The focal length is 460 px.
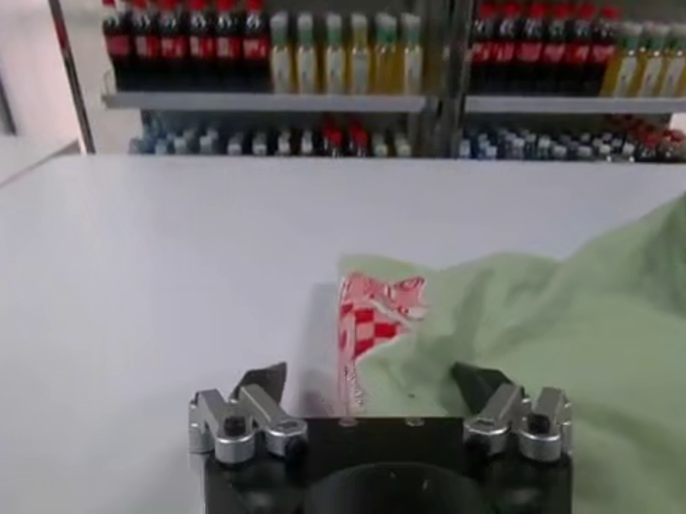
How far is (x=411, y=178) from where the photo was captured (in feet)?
1.663

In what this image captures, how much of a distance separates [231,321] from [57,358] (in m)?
0.092

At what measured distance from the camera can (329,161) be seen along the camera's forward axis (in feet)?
1.784

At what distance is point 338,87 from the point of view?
4.239ft

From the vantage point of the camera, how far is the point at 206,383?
0.760ft

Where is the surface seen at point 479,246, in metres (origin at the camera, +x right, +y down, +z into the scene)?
(0.112, -0.009, 0.376)

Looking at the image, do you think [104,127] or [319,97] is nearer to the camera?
[319,97]

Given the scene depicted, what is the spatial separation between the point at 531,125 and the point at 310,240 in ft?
4.851

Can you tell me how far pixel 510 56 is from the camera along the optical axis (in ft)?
4.227

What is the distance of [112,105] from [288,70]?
0.490m

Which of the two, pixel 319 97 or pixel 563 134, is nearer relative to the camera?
pixel 319 97

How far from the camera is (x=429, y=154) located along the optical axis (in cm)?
134.0

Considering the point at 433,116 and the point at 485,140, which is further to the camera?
the point at 485,140

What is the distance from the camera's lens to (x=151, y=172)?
1.633 feet

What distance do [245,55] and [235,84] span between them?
82 millimetres

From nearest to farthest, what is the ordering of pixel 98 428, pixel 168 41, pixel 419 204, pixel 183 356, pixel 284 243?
pixel 98 428 → pixel 183 356 → pixel 284 243 → pixel 419 204 → pixel 168 41

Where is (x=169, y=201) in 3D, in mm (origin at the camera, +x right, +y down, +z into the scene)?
(-162, -52, 431)

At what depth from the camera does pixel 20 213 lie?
1.310 feet

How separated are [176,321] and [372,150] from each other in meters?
1.214

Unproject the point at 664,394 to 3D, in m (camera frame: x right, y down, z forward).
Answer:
(0.160, 0.068, 0.223)

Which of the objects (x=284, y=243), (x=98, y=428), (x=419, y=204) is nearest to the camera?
(x=98, y=428)

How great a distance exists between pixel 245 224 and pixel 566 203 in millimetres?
320

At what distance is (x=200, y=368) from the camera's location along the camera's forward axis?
0.241 meters
